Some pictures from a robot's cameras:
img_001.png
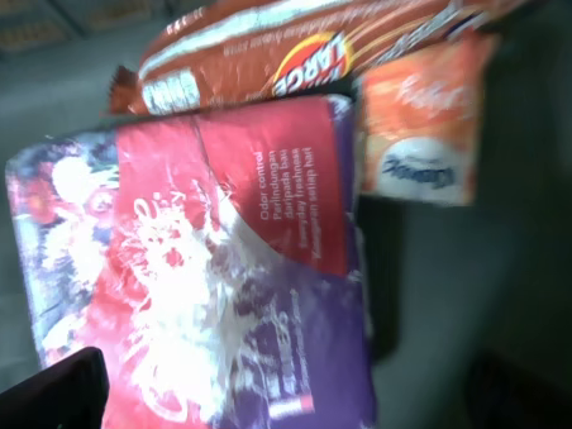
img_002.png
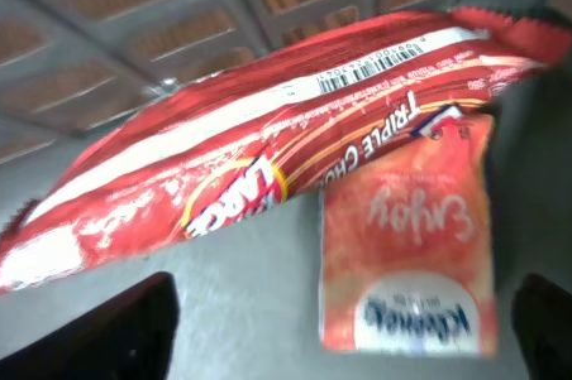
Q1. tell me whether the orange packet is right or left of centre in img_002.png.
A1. right

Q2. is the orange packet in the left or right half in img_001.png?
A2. right

